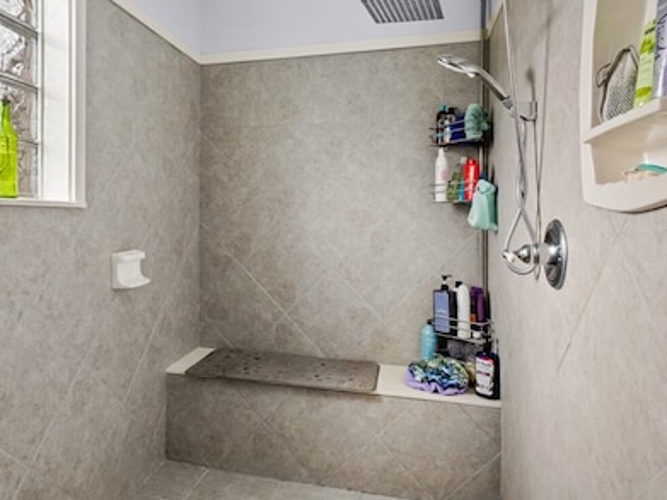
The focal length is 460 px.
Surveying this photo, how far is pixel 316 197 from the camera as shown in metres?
2.34

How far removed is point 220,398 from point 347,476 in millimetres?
641

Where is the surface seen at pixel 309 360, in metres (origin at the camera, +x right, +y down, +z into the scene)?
(-0.14, 0.55, 2.32)

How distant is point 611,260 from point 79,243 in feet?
4.98

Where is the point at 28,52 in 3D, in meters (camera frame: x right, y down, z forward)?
(-1.04, -0.67, 1.41)

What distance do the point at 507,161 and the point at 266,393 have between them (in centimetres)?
138

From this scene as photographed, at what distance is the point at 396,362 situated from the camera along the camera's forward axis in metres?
2.35

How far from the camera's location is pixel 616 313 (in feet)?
2.93

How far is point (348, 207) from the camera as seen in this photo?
2328mm

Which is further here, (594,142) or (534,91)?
(534,91)

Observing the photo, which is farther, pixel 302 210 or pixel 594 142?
pixel 302 210

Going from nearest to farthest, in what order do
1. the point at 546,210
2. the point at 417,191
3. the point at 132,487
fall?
1. the point at 546,210
2. the point at 132,487
3. the point at 417,191

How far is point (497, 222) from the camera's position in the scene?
78.5 inches

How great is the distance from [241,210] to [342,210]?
0.54 metres

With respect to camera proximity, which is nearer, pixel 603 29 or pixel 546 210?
pixel 603 29

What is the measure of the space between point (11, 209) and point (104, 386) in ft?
2.55

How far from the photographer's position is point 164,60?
200 cm

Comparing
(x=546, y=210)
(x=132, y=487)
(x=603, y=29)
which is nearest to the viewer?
(x=603, y=29)

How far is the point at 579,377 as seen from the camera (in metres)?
1.06

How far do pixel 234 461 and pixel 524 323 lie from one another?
1.41m

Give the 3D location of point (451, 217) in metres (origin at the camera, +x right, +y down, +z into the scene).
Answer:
(0.55, -0.16, 2.27)

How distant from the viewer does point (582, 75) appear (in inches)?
37.7

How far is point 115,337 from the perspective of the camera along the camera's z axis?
1719mm
